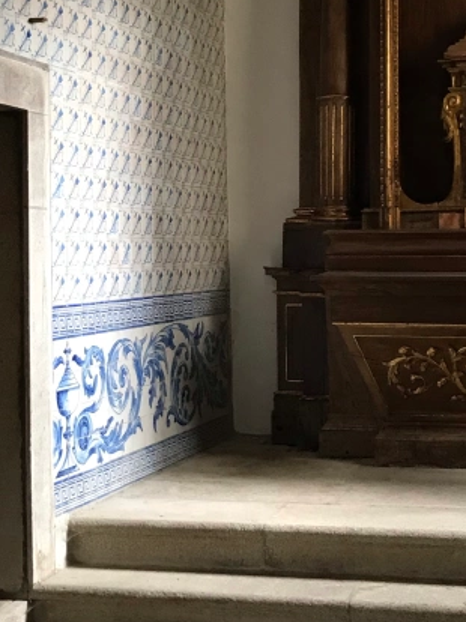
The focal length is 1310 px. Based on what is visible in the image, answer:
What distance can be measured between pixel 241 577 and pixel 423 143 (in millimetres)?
2577

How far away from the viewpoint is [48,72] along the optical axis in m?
4.65

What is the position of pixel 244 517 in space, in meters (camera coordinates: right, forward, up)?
(0.04, 4.67, -0.72)

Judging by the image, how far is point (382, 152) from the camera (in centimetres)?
601

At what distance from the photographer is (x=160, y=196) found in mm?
5788

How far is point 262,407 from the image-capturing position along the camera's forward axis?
6.73 metres

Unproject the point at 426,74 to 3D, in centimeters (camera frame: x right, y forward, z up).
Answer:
(92, 621, 113)

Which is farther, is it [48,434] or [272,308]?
[272,308]

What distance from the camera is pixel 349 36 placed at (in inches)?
247

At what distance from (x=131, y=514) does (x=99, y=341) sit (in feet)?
2.28

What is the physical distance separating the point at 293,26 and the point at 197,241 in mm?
1266

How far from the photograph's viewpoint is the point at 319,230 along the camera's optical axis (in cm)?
625

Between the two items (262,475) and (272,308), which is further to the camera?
(272,308)

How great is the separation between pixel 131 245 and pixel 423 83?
1749 millimetres

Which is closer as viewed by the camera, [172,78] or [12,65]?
[12,65]

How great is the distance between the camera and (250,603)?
428 cm

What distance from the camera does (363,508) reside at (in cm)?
477

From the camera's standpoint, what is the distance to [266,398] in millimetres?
6721

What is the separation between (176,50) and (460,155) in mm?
1394

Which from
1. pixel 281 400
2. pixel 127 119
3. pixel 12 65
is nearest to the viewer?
pixel 12 65

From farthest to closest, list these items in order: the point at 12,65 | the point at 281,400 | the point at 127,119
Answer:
1. the point at 281,400
2. the point at 127,119
3. the point at 12,65

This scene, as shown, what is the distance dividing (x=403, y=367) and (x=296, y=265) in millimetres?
880

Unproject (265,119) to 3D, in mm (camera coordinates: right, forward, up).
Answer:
(167, 6711, 989)
